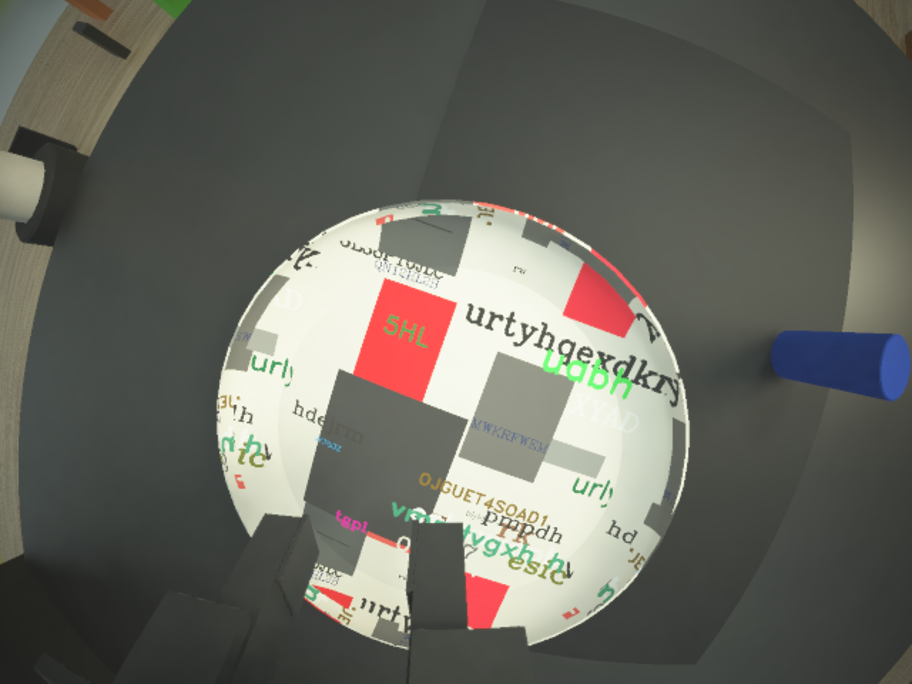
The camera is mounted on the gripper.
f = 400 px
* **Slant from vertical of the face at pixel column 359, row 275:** 68°
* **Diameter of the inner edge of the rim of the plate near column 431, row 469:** 201 mm
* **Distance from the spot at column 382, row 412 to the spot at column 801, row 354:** 185 mm
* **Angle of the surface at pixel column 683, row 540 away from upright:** 90°
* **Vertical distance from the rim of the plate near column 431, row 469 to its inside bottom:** 19 mm
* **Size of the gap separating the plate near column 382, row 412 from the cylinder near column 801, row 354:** 60 mm
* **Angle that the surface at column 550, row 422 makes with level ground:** 0°
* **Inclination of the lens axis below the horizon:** 83°
